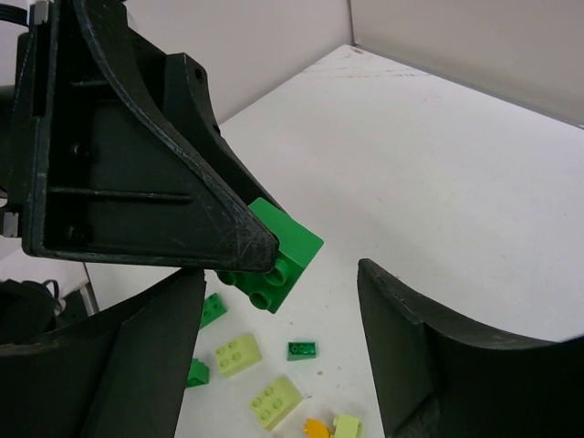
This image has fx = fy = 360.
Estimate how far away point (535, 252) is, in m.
0.412
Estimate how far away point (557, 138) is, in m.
0.498
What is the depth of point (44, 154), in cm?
12.2
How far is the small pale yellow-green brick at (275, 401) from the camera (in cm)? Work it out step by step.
Real size ≈ 5.0 cm
Endpoints: (257, 418), (293, 385)
Size in the image = sqrt((293 - 257)^2 + (418 - 385)^2) = 49 px
Depth = focal length * real size / size in the image = 360 * 5.0 / 49 = 36.7 cm
